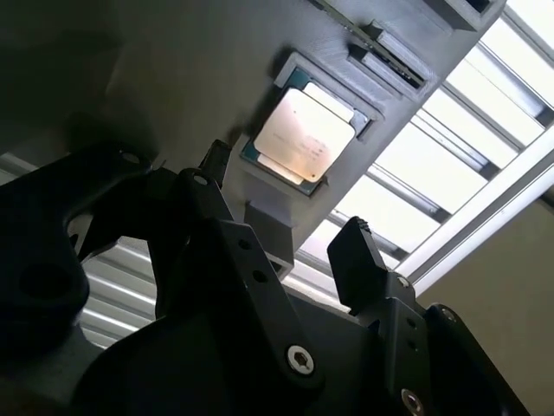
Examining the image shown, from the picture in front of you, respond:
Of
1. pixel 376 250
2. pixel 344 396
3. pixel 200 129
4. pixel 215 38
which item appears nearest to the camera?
pixel 344 396

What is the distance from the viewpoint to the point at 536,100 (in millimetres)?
189

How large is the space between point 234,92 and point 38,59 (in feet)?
0.320

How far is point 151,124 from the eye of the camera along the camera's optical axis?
18.6 cm

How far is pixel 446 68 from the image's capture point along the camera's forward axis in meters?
0.171

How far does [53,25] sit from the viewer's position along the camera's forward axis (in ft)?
0.526

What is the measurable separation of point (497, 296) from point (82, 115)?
0.389 meters

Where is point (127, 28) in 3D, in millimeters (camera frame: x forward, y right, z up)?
(161, -71, 85)

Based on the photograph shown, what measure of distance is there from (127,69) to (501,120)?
20.7 centimetres

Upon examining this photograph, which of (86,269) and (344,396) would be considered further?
(86,269)

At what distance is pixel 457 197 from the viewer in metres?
0.221

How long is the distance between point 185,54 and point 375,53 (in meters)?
0.090

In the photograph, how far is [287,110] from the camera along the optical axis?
16.8cm

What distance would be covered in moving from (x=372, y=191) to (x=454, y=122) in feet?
0.201

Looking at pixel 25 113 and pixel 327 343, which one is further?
pixel 25 113

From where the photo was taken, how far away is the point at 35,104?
0.180 metres

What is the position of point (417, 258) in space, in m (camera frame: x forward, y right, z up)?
(0.248, 0.103, -0.037)

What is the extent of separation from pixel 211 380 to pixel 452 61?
0.591 feet

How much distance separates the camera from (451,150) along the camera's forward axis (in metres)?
0.204

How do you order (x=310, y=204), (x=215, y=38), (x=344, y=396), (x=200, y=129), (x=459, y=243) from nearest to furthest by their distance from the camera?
(x=344, y=396) → (x=215, y=38) → (x=200, y=129) → (x=310, y=204) → (x=459, y=243)

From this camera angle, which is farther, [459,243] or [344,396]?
[459,243]

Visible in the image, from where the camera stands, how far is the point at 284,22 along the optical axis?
0.161 m

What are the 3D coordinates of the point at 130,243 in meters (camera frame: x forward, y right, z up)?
(0.238, -0.102, -0.026)
